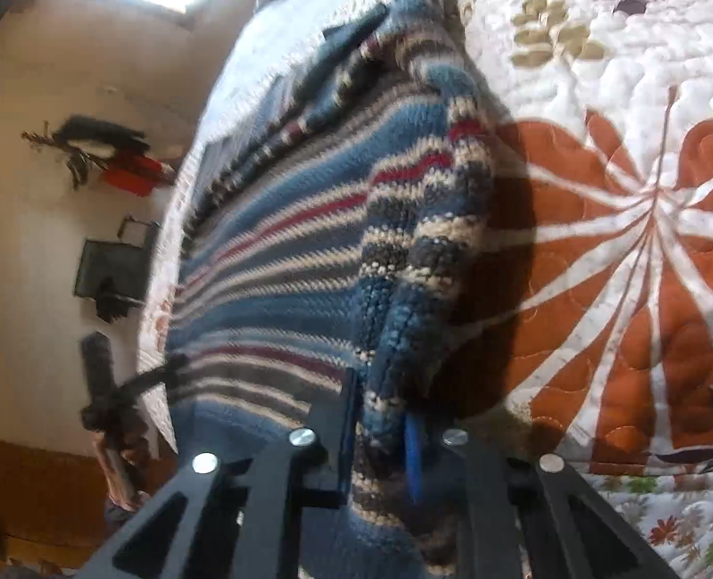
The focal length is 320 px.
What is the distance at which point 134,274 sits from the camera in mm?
1809

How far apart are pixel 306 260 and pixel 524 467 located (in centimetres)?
18.8

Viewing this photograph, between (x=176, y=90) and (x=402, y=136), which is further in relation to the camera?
(x=176, y=90)

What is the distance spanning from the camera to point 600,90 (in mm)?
94

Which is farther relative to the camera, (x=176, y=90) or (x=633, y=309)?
(x=176, y=90)

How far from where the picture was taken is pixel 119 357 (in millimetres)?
1824

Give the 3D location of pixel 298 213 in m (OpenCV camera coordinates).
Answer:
(-0.047, -0.061, 0.245)

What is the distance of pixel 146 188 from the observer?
2.003 m

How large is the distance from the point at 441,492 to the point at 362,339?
83mm

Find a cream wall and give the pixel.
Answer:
(41, 221)

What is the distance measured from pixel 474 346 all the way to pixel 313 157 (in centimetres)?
20.2

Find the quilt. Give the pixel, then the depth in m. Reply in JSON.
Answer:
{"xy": [633, 221], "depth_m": 0.084}

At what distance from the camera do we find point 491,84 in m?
0.143

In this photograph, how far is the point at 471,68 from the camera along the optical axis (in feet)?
0.511

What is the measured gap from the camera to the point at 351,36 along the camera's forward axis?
0.228 metres

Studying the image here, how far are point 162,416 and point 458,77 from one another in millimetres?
663

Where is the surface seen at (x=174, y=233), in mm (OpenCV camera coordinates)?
(-453, -142, 684)

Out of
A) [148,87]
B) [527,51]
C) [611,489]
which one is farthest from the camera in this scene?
[148,87]

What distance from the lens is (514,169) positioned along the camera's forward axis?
12.6 centimetres
